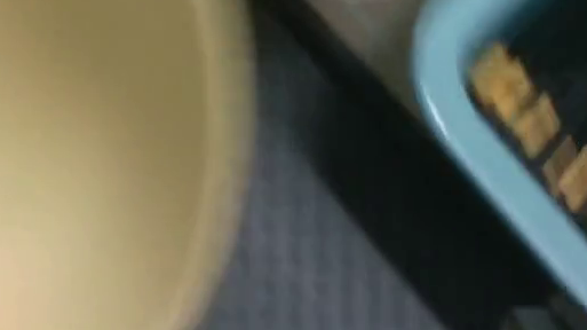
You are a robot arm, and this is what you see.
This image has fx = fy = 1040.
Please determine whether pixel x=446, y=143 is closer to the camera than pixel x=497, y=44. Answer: yep
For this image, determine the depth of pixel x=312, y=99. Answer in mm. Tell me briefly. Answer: Pixel x=312, y=99 sits about 405 millimeters away.
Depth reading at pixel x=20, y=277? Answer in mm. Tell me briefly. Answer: Roughly 293 millimeters from the viewpoint.
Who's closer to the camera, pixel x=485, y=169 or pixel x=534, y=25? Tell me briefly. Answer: Pixel x=485, y=169, it seems.
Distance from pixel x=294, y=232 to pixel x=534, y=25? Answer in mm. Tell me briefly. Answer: I get 125 millimeters.
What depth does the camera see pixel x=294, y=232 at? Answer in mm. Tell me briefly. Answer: The depth is 401 millimeters.
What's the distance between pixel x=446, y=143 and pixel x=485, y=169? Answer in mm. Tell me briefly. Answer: About 14 millimeters apart.
